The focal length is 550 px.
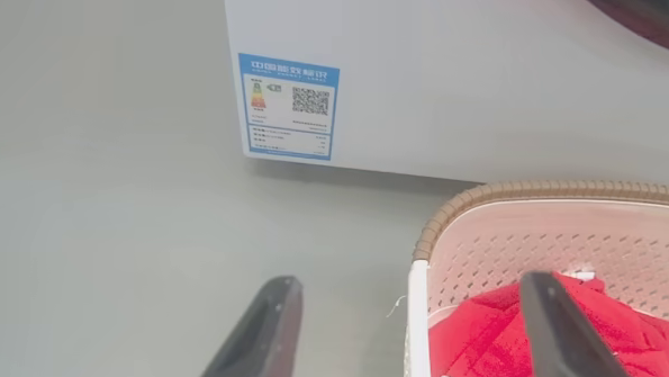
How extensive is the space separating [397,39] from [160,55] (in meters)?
0.30

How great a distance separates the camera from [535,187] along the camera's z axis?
1.122 feet

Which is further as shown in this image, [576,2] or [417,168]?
[417,168]

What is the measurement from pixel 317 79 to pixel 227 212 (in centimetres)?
14.8

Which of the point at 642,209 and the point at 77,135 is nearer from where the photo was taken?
the point at 642,209

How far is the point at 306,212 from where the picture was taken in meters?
0.49

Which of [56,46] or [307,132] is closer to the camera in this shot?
[307,132]

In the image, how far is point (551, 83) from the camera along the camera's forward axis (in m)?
0.38

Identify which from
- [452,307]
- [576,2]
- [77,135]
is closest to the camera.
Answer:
[576,2]

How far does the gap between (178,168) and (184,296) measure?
0.12 m

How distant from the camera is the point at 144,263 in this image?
0.45 metres

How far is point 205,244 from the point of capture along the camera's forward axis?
0.46 m

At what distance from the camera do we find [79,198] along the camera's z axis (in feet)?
1.58

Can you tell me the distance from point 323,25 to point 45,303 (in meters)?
0.28

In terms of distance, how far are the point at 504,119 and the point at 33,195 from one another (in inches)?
14.89

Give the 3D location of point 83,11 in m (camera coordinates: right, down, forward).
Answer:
(-0.245, -0.173, 0.606)

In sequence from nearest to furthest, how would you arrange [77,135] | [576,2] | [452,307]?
[576,2] < [452,307] < [77,135]

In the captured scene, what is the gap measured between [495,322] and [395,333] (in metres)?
0.08

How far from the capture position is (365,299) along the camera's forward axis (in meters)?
0.44

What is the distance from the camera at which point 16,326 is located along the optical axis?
16.43 inches

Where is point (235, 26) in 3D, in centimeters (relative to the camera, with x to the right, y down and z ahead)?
(-6.0, -10.1, 37.3)

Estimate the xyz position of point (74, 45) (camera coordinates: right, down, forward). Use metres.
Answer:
(-0.242, -0.133, 0.578)

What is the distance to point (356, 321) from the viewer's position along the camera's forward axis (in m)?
0.43
